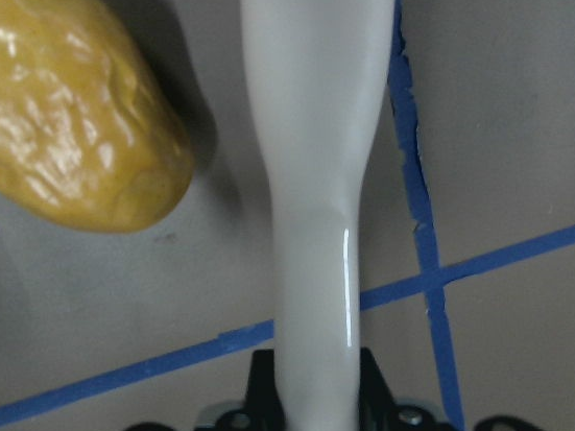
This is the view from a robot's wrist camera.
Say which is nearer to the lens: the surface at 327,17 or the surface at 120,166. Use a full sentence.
Of the surface at 327,17 and the surface at 120,166, nearest the camera position is the surface at 327,17.
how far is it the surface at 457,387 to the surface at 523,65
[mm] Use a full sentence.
Between the surface at 457,387 and the surface at 523,65, the distance is 161 millimetres.
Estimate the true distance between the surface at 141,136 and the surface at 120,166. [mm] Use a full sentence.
The surface at 141,136 and the surface at 120,166 sit about 11 millimetres from each other.
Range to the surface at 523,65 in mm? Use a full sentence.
Looking through the camera, the surface at 523,65 is about 201 millimetres away.
